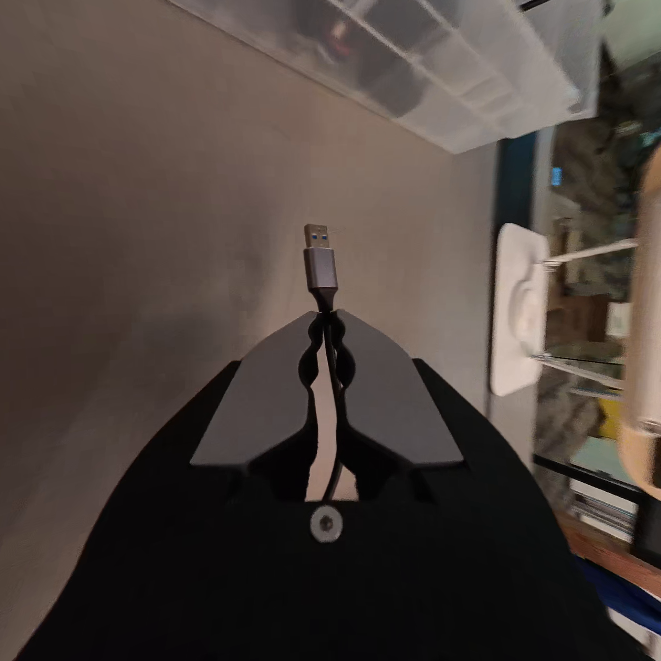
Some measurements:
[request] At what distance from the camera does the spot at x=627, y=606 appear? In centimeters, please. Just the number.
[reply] 190.3
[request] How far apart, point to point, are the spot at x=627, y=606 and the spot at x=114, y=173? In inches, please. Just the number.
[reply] 134.0
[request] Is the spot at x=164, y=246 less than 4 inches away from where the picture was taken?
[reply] Nope.
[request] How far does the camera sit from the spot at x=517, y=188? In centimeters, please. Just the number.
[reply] 36.7
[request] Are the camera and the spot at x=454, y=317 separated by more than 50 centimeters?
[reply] Nope.
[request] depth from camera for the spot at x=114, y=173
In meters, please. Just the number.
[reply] 0.126
